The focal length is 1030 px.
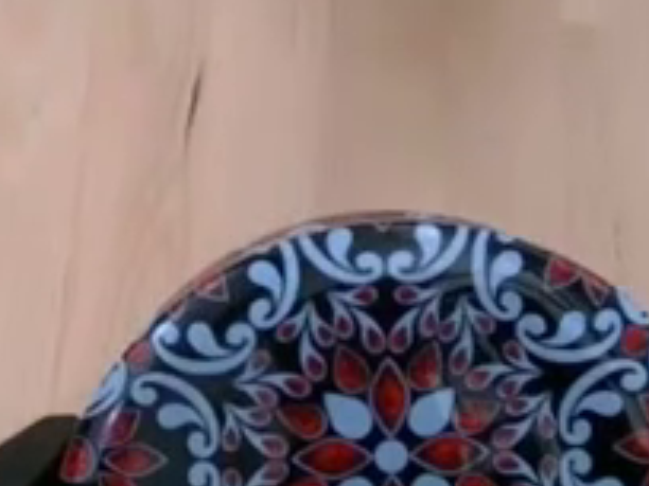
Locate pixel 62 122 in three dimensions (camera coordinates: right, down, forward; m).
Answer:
(-0.103, -0.047, 0.404)

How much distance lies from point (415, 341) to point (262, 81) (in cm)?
33.7

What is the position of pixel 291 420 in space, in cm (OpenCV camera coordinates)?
(-0.3, 1.4, 8.3)

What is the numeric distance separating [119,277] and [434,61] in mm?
149

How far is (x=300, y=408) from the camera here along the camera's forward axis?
0.271 ft

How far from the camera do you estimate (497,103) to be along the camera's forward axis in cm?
40.8

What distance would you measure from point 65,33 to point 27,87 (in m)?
0.027

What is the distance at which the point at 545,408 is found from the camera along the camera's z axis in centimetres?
8.3

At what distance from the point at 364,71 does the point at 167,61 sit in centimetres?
7.8

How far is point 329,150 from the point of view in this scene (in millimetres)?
401

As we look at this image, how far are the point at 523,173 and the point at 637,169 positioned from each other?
0.044 meters

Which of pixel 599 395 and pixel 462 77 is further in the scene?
pixel 462 77

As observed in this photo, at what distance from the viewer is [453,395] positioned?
0.083 metres

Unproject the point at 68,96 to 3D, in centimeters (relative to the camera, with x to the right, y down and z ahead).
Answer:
(-10.1, -5.7, 40.8)

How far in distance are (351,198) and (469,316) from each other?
313mm

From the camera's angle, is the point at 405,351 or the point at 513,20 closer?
the point at 405,351

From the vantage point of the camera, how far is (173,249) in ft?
1.275

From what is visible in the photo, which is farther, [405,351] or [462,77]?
[462,77]

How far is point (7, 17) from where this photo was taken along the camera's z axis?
0.419 metres

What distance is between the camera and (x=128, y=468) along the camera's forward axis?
0.273 feet

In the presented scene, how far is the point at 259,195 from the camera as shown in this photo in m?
0.395
